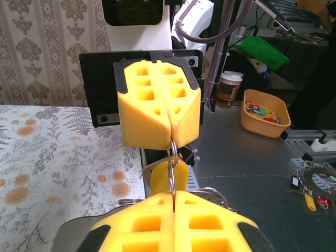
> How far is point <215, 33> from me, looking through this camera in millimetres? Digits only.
481
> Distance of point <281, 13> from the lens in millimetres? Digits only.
562
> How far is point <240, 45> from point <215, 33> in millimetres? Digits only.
944
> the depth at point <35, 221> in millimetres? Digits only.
371
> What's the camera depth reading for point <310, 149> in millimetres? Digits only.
710
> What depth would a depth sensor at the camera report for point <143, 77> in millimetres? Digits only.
128
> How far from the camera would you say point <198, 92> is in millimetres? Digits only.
122
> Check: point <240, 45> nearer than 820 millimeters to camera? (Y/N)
N.
